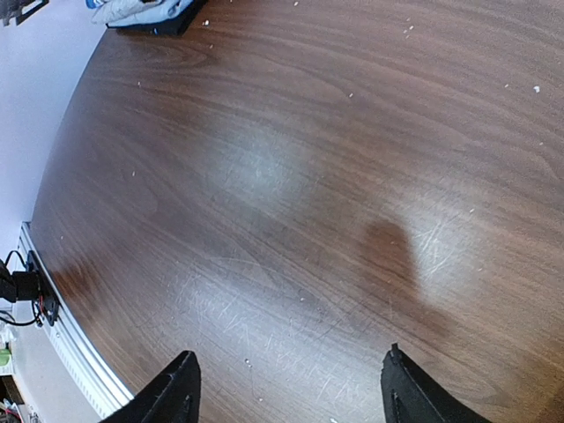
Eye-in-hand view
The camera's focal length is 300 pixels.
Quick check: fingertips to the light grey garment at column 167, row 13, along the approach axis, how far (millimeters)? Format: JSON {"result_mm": 347}
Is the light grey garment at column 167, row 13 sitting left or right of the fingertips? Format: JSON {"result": "left"}
